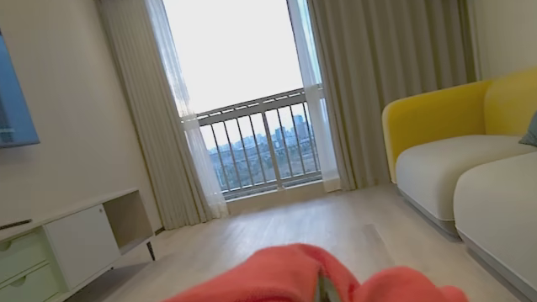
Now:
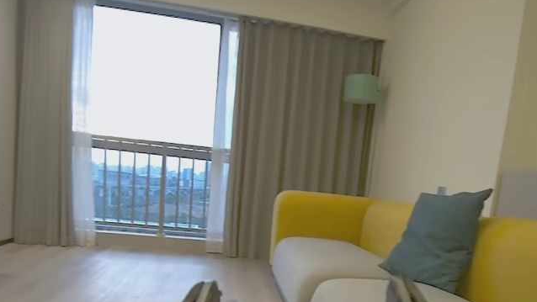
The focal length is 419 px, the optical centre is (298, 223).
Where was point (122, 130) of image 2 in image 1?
[220, 101]
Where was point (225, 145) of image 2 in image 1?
[315, 81]
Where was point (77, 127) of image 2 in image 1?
[182, 112]
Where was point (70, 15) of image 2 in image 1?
[143, 9]
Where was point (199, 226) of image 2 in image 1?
[313, 170]
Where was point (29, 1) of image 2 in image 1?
[106, 10]
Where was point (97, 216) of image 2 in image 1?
[222, 188]
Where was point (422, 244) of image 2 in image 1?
out of view
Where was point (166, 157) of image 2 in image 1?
[265, 113]
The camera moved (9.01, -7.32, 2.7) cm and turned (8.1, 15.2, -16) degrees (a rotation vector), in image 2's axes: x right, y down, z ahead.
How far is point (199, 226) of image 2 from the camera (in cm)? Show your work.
In image 1: (313, 170)
Lens distortion: small
Without the rotation = (313, 170) rotated by (-8.1, -15.2, 16) degrees = (208, 219)
Parallax in x = 208 - 199 = 9 px, too small to triangulate
Estimated depth: about 368.3 cm
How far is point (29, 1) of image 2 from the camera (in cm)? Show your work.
In image 1: (106, 10)
Lens distortion: too large to triangulate
Estimated depth: about 306.0 cm
